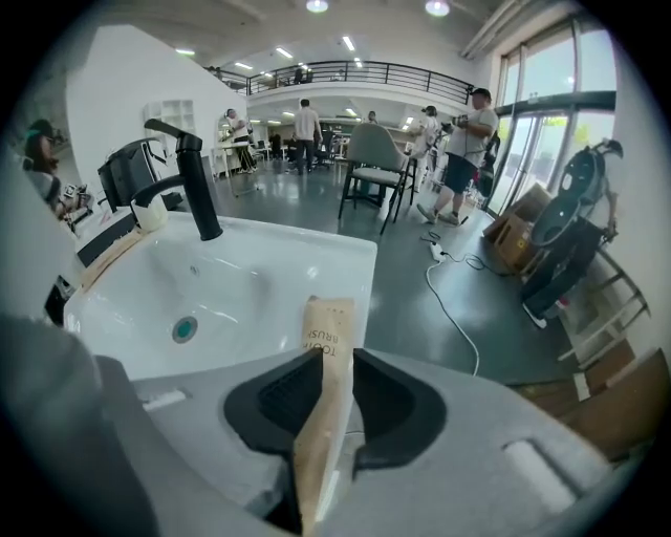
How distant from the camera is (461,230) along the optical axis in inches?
66.29

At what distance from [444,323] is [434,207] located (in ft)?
4.98

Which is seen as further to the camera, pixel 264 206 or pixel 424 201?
pixel 424 201

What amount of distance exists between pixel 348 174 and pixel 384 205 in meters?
0.79

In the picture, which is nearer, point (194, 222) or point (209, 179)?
point (194, 222)

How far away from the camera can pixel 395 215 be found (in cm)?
147.6

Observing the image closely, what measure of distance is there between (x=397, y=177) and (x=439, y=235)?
0.76 meters

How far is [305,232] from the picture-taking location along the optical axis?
0.851ft

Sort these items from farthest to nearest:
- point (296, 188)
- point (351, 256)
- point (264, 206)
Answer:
point (296, 188) > point (264, 206) > point (351, 256)

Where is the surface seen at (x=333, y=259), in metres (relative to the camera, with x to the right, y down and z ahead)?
(-0.005, -0.017, 0.231)

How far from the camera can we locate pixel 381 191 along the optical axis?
1.70 metres

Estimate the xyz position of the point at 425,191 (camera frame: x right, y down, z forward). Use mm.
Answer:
(1931, -1755, 3015)

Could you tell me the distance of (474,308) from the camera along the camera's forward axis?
0.80 meters

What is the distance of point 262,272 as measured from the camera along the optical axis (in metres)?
0.21

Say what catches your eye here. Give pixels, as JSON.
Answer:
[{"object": "black faucet", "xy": [194, 184]}, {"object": "tan paper toothbrush packet", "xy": [326, 379]}]

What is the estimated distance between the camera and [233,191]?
2.10 m

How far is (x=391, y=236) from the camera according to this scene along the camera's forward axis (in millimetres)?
1322

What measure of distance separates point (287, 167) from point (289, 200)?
2924 millimetres
